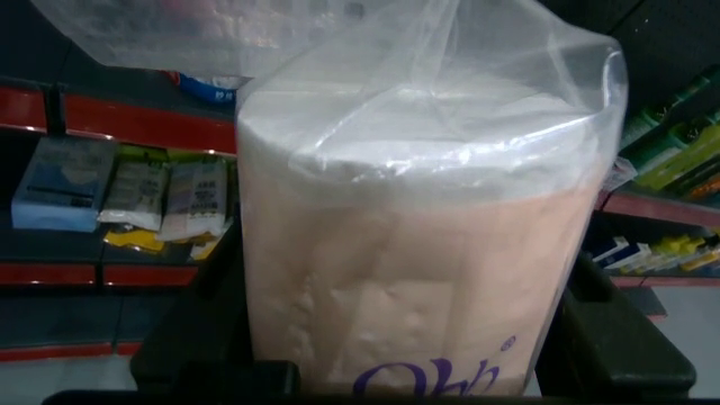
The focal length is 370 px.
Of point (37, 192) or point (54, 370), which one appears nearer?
point (37, 192)

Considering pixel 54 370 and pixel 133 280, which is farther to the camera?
pixel 54 370

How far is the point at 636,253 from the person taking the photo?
108.7cm

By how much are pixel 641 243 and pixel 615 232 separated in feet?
0.230

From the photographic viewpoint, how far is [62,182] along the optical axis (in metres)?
0.656

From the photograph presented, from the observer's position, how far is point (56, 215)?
2.092 ft

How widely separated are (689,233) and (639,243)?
206 mm

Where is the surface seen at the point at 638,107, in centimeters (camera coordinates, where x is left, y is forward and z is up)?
(-48.9, 64.3, 16.5)

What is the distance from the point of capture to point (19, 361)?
34.84 inches

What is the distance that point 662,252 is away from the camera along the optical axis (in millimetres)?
1117

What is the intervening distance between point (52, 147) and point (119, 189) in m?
0.132

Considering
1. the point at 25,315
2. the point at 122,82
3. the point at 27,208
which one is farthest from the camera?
the point at 25,315

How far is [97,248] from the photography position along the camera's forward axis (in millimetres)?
664

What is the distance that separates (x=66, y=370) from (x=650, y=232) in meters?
1.653

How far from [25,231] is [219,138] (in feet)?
1.577

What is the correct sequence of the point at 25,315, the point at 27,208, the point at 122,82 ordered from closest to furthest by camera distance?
1. the point at 122,82
2. the point at 27,208
3. the point at 25,315

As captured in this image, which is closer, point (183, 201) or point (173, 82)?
point (173, 82)

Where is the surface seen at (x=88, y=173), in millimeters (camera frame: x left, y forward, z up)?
(489, 684, 53)

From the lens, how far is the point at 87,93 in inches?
13.86

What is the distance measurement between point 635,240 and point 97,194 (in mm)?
1390

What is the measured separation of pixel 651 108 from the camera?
25.40 inches

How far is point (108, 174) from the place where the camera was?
2.307ft

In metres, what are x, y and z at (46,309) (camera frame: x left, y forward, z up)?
(0.718, 0.873, -0.249)
